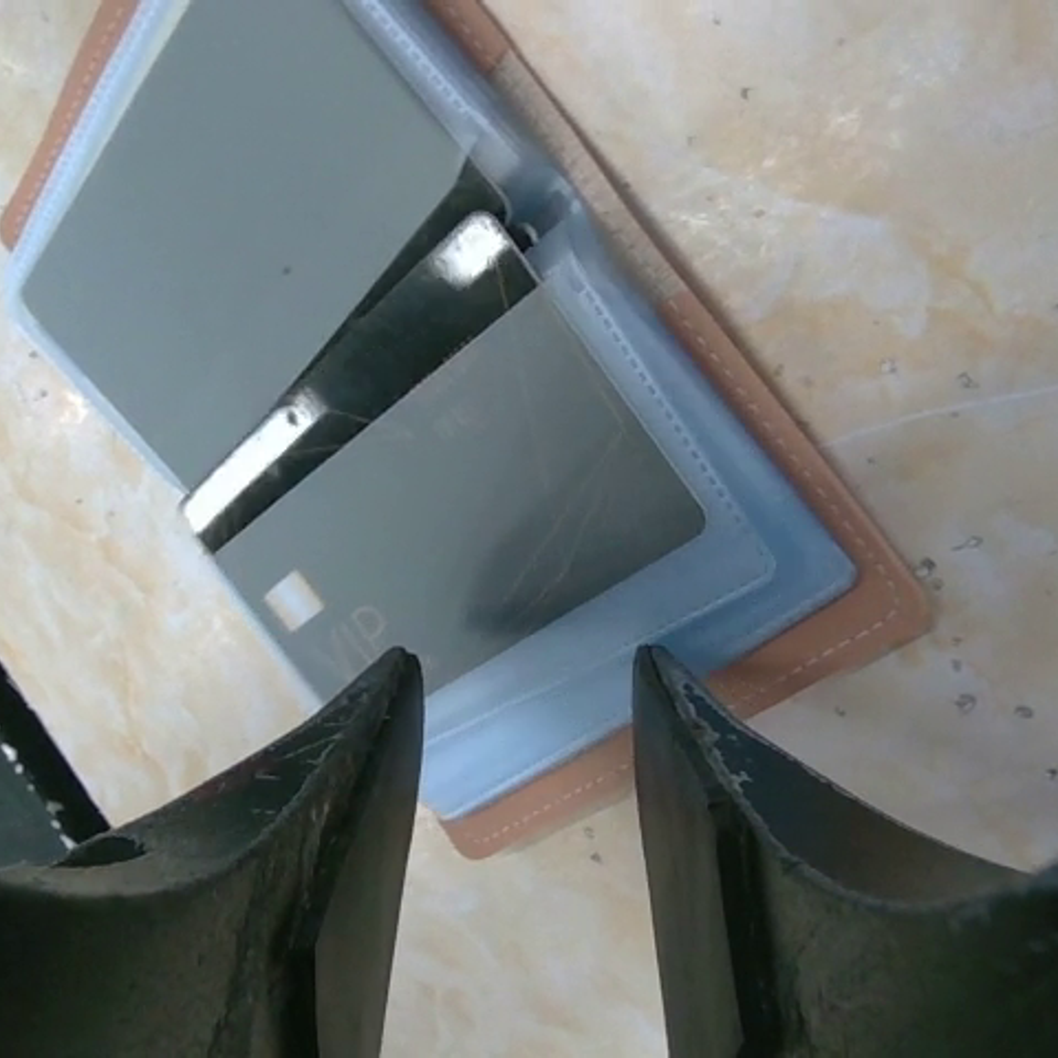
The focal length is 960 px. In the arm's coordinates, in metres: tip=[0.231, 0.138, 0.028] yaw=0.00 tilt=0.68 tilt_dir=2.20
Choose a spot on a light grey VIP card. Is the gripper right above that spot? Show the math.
Light grey VIP card: pixel (494, 505)
Going straight down, the gripper lands at: (547, 648)
Error right in the image ≈ -0.007 m
Error up in the image ≈ 0.023 m
Image right, in the arm's axes = (cos(yaw), sin(yaw)) = (cos(0.00), sin(0.00)) = (1.000, 0.000)
Image up, in the arm's axes = (-sin(yaw), cos(yaw)) = (0.000, 1.000)
Move = error right × image right + error up × image up = -0.007 × (1.000, 0.000) + 0.023 × (0.000, 1.000) = (-0.007, 0.023) m
New position = tip + move = (0.231, 0.138) + (-0.007, 0.023) = (0.224, 0.161) m
Distance to move = √((-0.007)² + 0.023²) = 0.024 m
Lined up (within 0.02 m)? 0.024 ≥ 0.02, so no
